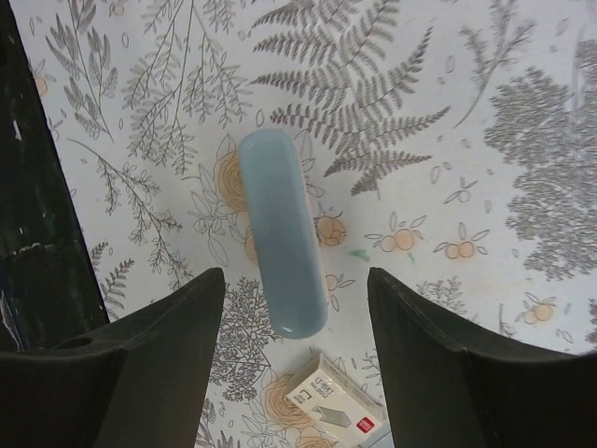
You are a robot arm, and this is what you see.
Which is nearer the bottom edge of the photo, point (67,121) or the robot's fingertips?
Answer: The robot's fingertips.
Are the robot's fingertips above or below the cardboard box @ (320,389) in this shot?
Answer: Above.
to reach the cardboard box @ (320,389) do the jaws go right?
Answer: Yes.
